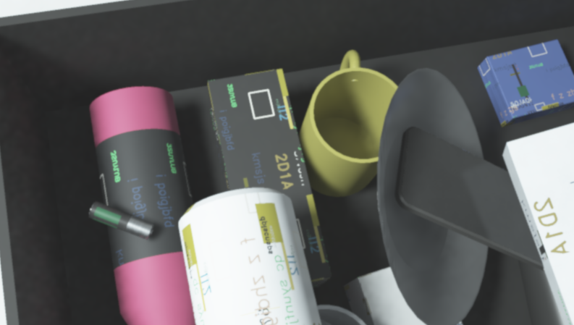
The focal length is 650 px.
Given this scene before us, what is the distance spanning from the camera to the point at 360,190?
2.086ft

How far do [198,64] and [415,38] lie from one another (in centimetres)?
22.3

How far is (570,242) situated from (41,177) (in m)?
0.435

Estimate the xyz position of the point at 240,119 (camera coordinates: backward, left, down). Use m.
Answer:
(-0.568, 0.041, -0.038)

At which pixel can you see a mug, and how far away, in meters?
(345, 128), 0.654 meters

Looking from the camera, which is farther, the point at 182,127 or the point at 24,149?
the point at 182,127

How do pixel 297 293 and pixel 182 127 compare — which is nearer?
pixel 297 293

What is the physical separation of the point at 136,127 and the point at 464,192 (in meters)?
0.279

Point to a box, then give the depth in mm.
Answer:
[530, 82], 664 mm

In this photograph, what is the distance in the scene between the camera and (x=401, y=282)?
46.6 centimetres

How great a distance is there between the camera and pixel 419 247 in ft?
1.730

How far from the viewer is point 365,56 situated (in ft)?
2.209

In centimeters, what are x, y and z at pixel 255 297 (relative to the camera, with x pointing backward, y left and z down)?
(-41.8, 2.0, 8.7)

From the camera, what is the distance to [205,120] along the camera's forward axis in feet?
2.117

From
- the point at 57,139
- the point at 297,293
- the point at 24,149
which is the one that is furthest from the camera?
the point at 57,139

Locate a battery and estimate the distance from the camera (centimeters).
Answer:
(121, 220), 51.6 centimeters

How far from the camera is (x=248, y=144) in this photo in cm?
56.2

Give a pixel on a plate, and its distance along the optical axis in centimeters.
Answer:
[414,242], 52.1 centimeters

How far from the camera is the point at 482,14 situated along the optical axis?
2.098ft

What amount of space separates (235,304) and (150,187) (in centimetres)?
16.5

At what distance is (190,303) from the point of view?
1.731 feet
